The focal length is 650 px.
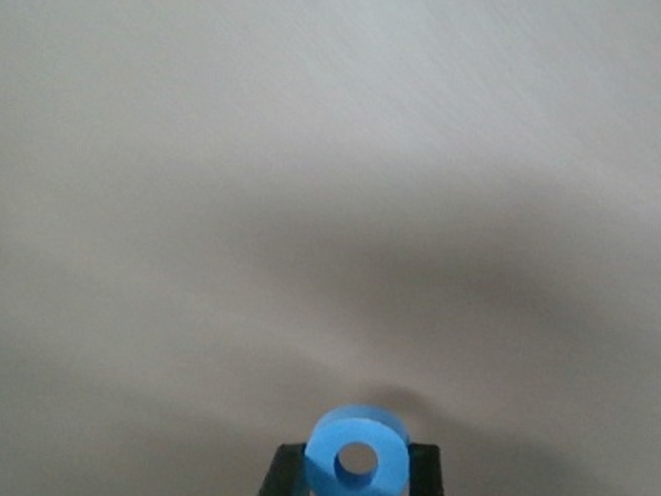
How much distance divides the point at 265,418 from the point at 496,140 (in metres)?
0.107

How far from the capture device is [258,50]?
0.181 m

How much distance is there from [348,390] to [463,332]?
0.126ft

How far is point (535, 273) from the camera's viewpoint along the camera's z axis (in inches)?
7.01

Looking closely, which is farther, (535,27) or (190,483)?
(190,483)

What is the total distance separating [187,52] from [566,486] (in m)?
0.167

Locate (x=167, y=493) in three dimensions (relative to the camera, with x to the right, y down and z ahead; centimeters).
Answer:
(-5.0, 7.7, 20.8)

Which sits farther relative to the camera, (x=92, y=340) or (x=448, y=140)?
(x=92, y=340)

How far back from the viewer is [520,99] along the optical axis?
17.1cm

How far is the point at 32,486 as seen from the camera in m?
0.215

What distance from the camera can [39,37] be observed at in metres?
0.191

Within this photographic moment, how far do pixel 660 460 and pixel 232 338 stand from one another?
5.17 inches

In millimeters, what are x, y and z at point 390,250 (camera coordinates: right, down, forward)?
(17, 1, 184)

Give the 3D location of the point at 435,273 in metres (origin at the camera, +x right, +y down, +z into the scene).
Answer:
(0.030, 0.007, 0.183)

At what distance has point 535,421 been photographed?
18.5cm

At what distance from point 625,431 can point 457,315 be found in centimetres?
6.0

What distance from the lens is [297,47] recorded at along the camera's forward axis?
0.587ft

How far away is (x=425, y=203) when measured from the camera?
0.591 ft

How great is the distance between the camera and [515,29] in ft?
0.552

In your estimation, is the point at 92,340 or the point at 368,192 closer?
the point at 368,192

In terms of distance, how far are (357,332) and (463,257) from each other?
38mm
